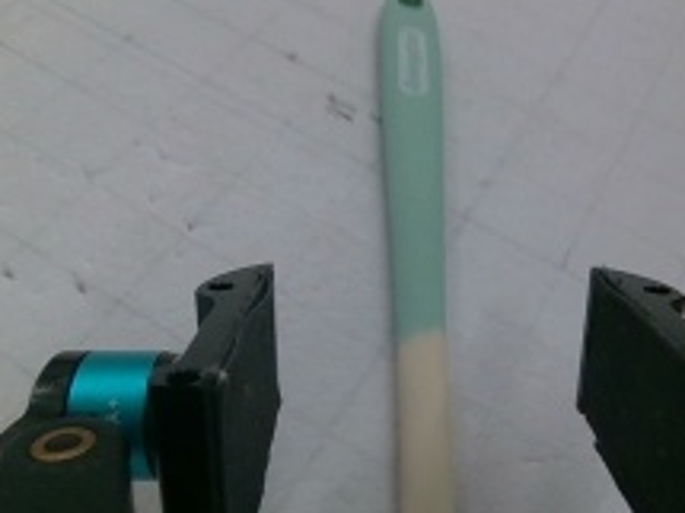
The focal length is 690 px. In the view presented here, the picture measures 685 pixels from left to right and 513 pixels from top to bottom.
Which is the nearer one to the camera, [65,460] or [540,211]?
[65,460]

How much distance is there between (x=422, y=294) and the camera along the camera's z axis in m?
0.14

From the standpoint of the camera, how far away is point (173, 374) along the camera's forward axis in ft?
0.23

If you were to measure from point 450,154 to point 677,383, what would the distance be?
99 millimetres

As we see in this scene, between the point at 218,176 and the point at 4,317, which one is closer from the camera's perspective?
the point at 4,317

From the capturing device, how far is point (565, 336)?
14.1 centimetres

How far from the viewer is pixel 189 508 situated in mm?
72

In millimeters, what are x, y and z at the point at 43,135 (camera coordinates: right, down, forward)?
(-66, -27, 157)

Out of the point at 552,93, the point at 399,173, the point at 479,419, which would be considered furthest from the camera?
the point at 552,93

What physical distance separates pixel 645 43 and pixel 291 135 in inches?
4.30

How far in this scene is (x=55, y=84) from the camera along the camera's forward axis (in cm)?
16.5

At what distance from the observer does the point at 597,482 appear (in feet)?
0.41

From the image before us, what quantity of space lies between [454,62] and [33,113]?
0.10 m

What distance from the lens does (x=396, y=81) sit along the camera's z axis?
0.554ft

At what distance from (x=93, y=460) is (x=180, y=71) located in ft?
0.42

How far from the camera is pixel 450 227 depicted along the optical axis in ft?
0.50

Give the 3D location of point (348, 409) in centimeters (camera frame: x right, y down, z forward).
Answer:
(0.1, 2.8, 12.7)

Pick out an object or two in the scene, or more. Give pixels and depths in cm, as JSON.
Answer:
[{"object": "green handle", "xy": [412, 144], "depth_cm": 15.7}]
